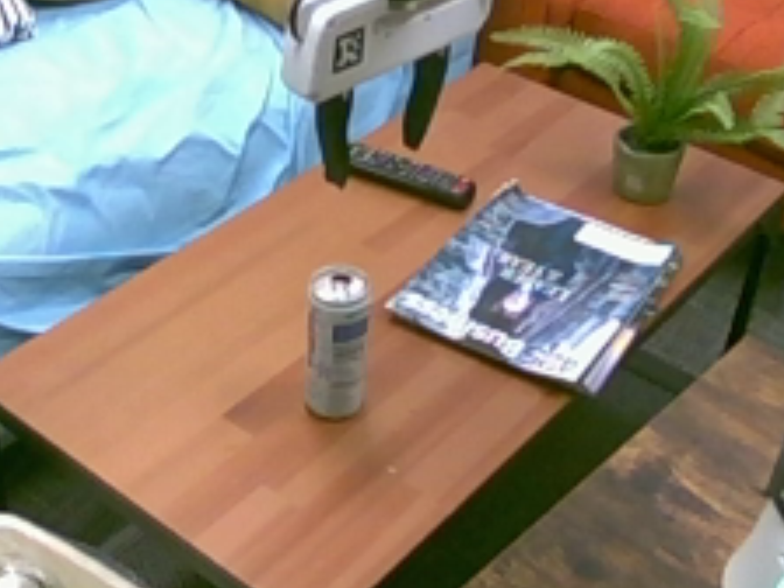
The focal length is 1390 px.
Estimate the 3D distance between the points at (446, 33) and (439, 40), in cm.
0.8
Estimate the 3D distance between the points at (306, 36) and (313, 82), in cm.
3.4
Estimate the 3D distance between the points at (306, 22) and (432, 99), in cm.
18.0
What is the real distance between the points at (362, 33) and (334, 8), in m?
0.044
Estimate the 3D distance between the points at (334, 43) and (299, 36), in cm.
2.6
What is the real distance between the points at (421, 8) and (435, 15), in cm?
1.7
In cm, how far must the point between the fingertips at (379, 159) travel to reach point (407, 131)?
4.1
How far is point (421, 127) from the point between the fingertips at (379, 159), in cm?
4.4
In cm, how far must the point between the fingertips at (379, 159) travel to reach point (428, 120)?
5.1
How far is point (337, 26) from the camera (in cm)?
99.0
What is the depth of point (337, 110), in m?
1.051
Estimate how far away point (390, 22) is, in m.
1.034
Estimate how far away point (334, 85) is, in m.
1.018
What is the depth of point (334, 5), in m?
0.981
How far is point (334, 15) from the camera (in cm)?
98.3
